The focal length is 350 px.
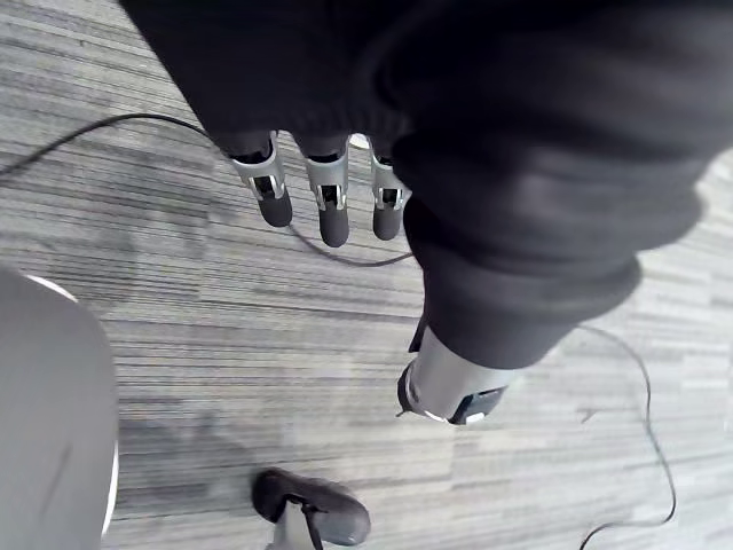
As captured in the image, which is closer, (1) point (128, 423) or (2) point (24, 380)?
(2) point (24, 380)

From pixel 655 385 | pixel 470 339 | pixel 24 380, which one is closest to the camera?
pixel 470 339

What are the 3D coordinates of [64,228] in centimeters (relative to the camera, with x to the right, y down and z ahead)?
(-43.2, -8.4, 48.6)

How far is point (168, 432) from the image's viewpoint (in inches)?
20.69

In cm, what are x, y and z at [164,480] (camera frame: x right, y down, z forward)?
(-31.3, 28.4, 52.2)

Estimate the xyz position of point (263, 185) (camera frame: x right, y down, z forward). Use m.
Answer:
(-0.053, -0.050, 0.167)

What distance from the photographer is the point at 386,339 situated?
64.1 cm

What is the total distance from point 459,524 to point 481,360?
29.38 inches

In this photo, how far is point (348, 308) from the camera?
2.015 feet

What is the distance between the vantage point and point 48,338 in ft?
0.573

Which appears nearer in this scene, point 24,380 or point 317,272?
point 24,380

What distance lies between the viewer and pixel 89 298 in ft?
1.620

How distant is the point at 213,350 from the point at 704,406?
1335mm

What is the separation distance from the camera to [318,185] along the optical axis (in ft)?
0.551

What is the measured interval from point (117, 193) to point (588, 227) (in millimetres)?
610

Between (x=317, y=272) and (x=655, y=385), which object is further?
(x=655, y=385)

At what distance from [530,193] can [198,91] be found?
7.8 cm

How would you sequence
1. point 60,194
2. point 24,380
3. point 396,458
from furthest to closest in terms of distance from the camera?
1. point 396,458
2. point 60,194
3. point 24,380

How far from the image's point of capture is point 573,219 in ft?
0.235

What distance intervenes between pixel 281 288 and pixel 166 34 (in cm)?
51.9

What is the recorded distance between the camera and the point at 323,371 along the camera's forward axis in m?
0.600

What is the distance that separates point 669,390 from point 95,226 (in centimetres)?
133.8

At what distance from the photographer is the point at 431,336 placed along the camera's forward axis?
125 mm
